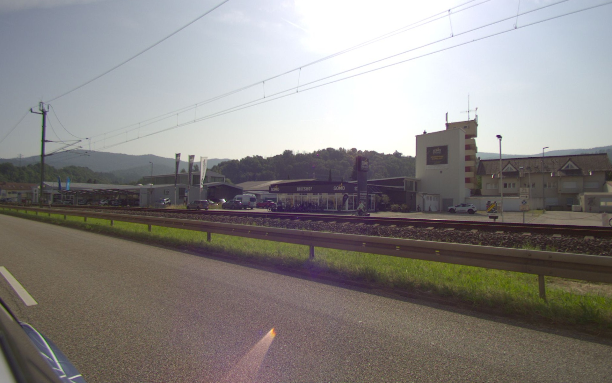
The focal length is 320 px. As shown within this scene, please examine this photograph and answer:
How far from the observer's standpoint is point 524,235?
7899 mm

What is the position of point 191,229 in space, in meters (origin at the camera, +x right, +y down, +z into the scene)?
(-3.40, 1.19, 9.82)

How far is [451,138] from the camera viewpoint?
189 ft

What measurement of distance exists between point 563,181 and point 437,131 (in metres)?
29.9

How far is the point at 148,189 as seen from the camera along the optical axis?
218ft

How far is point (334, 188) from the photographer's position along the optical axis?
139 ft

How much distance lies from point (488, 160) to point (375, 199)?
4959cm

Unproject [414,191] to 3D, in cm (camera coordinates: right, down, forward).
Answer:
(2126, 16, 5947)

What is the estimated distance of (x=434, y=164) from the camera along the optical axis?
59.3 meters

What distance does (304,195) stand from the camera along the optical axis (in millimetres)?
45804

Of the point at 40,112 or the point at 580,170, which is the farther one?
the point at 580,170

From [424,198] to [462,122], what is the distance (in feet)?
125

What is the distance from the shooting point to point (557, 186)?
219 ft

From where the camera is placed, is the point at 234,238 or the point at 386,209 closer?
the point at 234,238

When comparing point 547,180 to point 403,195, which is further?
point 547,180

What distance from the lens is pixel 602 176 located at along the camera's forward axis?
62.4m

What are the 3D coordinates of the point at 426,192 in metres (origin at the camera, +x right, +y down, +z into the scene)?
(23.70, 0.37, 60.23)

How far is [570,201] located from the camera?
65.2 metres

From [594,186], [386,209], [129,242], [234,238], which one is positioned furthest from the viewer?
[594,186]

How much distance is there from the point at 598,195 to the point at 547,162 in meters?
19.9

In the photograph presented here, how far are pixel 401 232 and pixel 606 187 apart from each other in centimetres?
7669

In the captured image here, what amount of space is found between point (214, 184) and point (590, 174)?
7880cm

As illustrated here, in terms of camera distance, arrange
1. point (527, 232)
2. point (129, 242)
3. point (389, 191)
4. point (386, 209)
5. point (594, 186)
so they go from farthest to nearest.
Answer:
point (594, 186), point (389, 191), point (386, 209), point (129, 242), point (527, 232)
